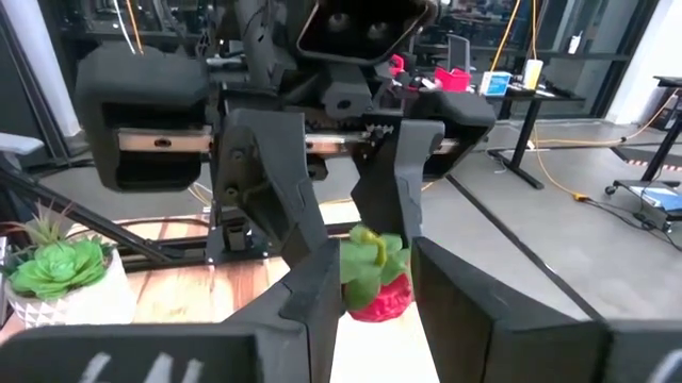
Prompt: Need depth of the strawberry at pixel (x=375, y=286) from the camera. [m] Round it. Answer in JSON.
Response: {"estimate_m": 0.14}

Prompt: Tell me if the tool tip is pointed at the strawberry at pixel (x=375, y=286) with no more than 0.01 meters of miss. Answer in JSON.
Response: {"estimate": false}

